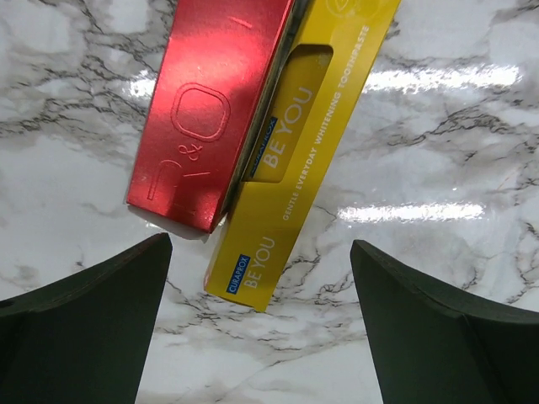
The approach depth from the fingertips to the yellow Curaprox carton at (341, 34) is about 0.055 m.
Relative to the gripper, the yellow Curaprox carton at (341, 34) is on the right.
